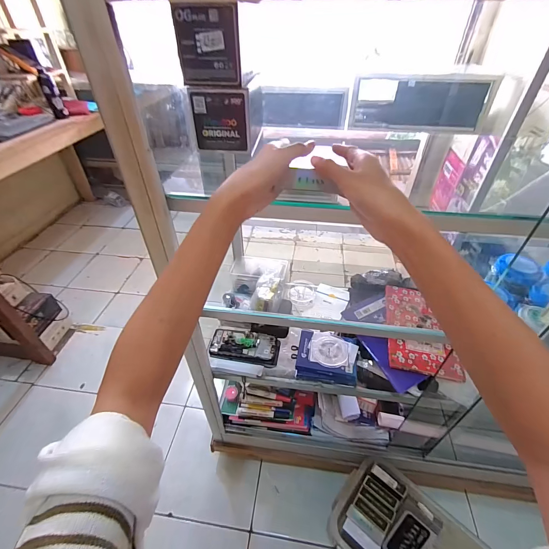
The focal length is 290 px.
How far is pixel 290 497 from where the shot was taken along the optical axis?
2.753 feet

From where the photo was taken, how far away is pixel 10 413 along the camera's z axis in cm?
96.3

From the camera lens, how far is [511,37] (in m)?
1.62

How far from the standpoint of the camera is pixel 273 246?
179.8cm

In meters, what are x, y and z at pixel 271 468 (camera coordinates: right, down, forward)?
(-0.010, 0.583, 0.883)

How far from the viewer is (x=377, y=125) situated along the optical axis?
1778mm

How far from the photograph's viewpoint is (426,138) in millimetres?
2190

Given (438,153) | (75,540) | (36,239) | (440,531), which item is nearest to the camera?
(75,540)

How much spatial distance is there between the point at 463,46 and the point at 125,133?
229.9cm

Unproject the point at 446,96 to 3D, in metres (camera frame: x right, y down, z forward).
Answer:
(0.913, -0.946, 1.561)

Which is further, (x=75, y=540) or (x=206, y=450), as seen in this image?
(x=206, y=450)

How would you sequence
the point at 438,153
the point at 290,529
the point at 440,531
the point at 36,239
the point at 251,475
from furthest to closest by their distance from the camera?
the point at 438,153, the point at 36,239, the point at 251,475, the point at 290,529, the point at 440,531

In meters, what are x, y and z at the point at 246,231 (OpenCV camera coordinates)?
(-0.175, -0.270, 1.863)

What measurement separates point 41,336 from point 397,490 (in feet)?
4.11

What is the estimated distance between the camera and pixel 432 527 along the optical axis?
2.251 ft

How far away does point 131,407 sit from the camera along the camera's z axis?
0.25 m

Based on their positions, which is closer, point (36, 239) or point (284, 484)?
point (284, 484)

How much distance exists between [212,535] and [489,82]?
2193 mm

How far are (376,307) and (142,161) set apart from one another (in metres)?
0.59

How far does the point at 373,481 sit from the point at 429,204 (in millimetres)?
2184

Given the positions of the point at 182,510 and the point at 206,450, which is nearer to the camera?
the point at 182,510

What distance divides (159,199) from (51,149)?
5.264 feet

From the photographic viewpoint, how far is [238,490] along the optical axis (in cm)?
85.1
